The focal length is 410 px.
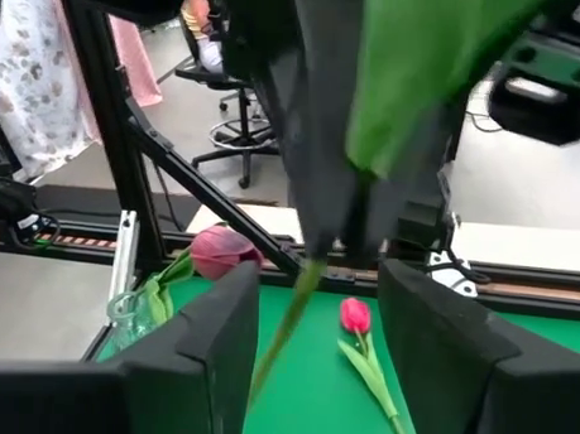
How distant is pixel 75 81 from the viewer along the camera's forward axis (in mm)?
2785

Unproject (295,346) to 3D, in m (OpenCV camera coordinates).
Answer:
(0.005, 0.154, 0.491)

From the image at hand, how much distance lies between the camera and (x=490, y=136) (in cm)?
280.7

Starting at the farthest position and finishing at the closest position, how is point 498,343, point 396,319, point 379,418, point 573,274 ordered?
point 573,274 → point 379,418 → point 396,319 → point 498,343

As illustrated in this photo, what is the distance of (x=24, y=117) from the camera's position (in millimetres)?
2427

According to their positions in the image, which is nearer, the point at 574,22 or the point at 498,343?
the point at 498,343

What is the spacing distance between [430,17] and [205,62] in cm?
207.6

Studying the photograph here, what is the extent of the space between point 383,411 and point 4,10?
2783 mm

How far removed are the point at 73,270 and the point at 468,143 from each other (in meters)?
2.448

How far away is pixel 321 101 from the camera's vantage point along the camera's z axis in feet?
0.288

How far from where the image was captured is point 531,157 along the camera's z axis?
2.556 meters

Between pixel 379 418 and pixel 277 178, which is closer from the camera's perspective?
pixel 379 418

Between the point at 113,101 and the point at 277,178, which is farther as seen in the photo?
the point at 277,178

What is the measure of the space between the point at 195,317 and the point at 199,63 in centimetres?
215.6

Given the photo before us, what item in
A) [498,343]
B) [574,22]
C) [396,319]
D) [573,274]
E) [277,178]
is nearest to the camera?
[498,343]

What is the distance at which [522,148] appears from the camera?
8.711ft

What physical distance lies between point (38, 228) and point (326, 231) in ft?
2.327

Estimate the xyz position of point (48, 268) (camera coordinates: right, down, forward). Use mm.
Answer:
(-1127, 238, 1861)

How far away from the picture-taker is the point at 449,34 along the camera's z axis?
0.078 metres

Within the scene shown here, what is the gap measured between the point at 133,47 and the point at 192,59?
1545 millimetres

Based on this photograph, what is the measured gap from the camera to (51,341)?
1533 millimetres

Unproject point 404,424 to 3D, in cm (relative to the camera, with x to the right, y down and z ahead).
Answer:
(11.3, 20.5, 40.8)

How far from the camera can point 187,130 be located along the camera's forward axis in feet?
9.712
